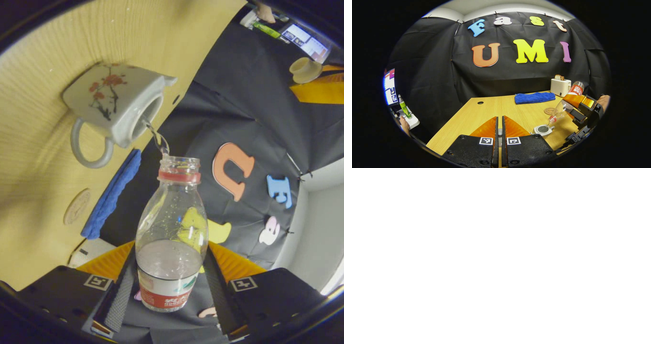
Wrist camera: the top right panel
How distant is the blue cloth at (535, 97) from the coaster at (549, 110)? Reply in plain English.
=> The straight-line distance between the coaster at (549, 110) and the blue cloth at (535, 97) is 19.7 centimeters.
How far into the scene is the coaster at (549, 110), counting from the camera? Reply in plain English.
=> The coaster at (549, 110) appears at a camera distance of 37.9 centimeters.
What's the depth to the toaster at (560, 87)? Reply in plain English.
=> The range from the camera to the toaster at (560, 87) is 53.0 centimeters.
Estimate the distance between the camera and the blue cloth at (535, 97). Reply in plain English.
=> The distance between the lens and the blue cloth at (535, 97) is 56.1 centimeters.
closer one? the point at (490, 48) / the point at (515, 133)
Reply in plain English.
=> Checking the point at (490, 48) against the point at (515, 133), the one with less depth is the point at (515, 133).
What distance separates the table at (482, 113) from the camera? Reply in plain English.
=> From the lens, the table at (482, 113) is about 43.9 centimeters away.
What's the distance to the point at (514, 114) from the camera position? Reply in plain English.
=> Relative to the camera, the point at (514, 114) sits at a depth of 41.1 centimeters.
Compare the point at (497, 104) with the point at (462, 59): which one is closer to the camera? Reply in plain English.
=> Checking the point at (497, 104) against the point at (462, 59), the one with less depth is the point at (497, 104).
